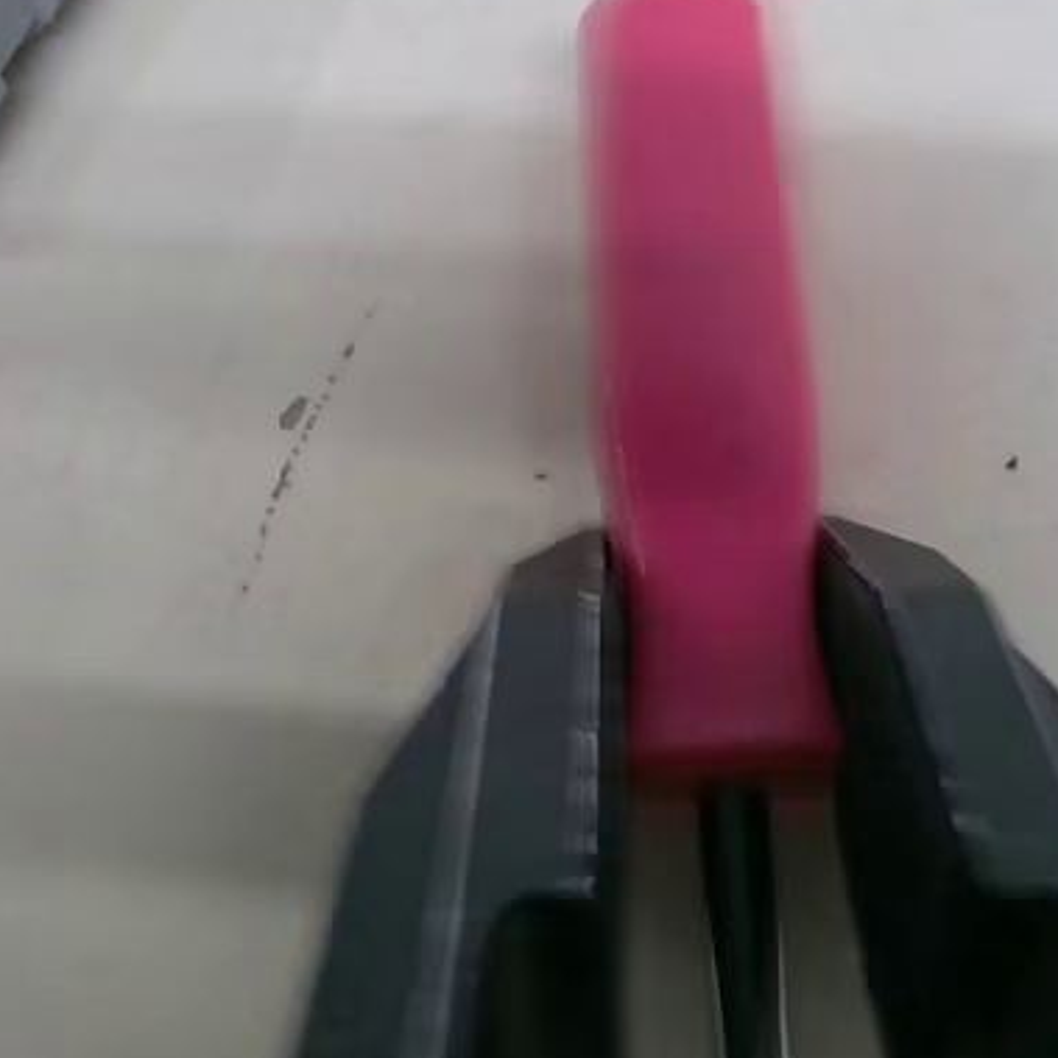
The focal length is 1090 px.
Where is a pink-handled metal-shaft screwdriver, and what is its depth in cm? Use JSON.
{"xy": [685, 247], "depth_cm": 10.5}
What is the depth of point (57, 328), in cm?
11.8
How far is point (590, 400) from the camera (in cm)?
10.7
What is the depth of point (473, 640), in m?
0.078
